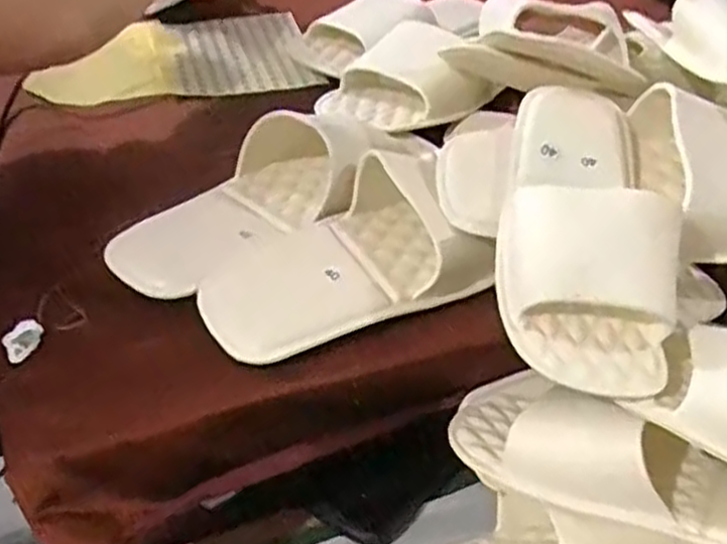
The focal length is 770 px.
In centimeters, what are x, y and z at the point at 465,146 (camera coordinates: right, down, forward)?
(6.7, -8.3, 50.7)

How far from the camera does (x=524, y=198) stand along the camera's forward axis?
45.7 centimetres

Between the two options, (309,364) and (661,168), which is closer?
(309,364)

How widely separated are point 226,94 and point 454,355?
0.356m

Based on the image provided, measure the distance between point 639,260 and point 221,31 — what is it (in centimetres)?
52.5

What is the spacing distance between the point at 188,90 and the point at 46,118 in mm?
128

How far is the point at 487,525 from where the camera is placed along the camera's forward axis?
1.620 ft

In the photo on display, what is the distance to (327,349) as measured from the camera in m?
0.469

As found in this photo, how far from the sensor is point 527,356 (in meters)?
0.411

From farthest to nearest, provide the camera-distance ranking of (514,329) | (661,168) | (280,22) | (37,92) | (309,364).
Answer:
1. (280,22)
2. (37,92)
3. (661,168)
4. (309,364)
5. (514,329)

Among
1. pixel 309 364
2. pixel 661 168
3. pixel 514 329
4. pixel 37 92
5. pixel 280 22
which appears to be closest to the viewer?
pixel 514 329

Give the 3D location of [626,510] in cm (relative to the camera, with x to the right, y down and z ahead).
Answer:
(14.3, 13.0, 41.7)

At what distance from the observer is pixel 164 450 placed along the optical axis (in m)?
0.430

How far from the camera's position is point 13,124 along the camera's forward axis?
62.0 centimetres

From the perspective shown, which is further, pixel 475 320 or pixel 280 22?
pixel 280 22

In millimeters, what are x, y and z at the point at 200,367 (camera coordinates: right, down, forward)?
(-96, 56, 452)

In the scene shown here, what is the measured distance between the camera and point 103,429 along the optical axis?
0.430 metres

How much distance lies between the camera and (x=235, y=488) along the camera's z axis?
0.448 meters

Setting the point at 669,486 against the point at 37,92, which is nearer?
the point at 669,486

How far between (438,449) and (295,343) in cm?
14.5

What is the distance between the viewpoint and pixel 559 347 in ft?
1.380

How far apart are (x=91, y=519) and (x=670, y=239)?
1.150 ft

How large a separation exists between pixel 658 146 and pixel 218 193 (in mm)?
317
